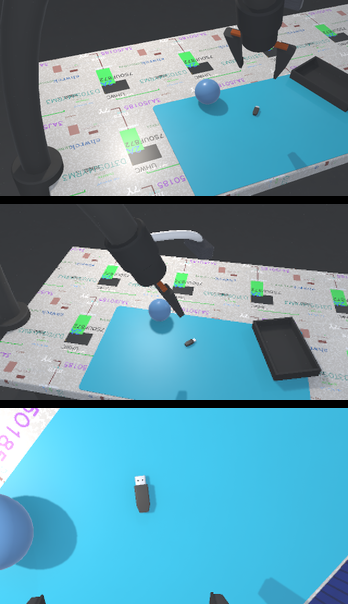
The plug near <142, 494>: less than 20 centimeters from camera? nope
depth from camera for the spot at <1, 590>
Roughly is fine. 25 centimeters from the camera.
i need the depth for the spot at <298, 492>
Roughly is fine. It's roughly 27 centimeters from the lens.
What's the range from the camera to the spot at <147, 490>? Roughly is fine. The camera is 25 centimeters from the spot at <147, 490>.
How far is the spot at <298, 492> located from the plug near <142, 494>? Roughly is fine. 13 centimeters
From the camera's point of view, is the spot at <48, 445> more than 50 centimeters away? nope
